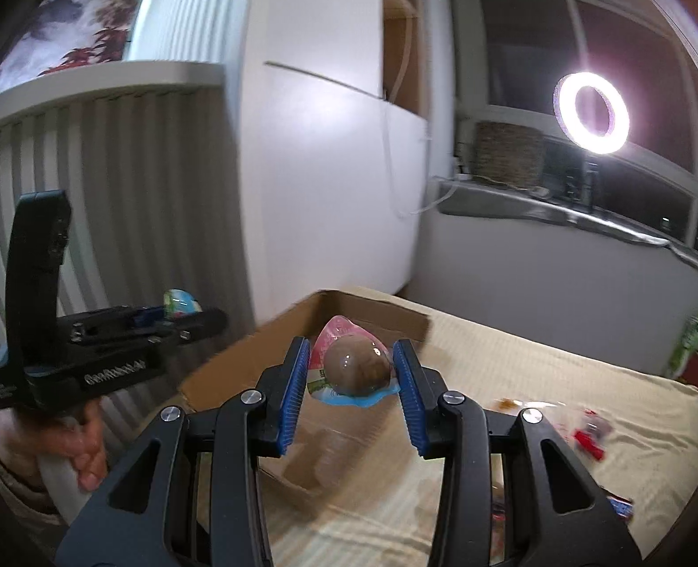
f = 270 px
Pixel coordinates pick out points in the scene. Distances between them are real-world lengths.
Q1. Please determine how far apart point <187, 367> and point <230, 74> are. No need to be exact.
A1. About 48 cm

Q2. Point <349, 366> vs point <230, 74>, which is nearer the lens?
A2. Point <349, 366>

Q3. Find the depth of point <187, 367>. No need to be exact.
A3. About 43 cm

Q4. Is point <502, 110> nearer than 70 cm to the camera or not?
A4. No

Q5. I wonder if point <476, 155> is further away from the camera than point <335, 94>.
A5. Yes

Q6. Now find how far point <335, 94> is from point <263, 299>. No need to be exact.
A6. About 34 cm

